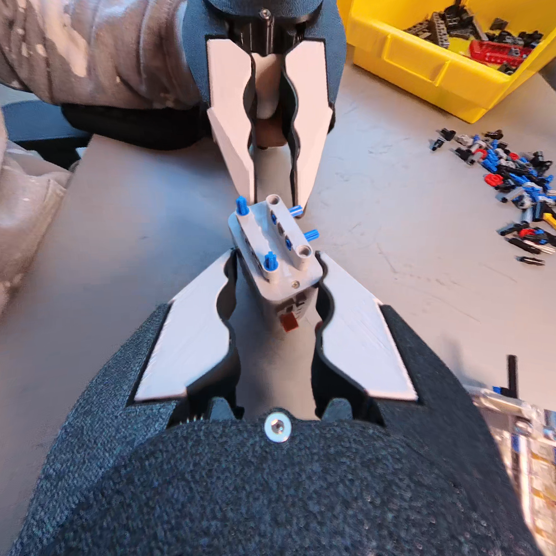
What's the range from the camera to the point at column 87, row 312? 18.0 cm
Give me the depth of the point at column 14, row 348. 16.8 cm
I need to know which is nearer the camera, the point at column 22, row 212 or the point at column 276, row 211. The point at column 276, row 211
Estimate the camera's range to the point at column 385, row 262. 20.0 cm
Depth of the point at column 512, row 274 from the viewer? 19.5 cm
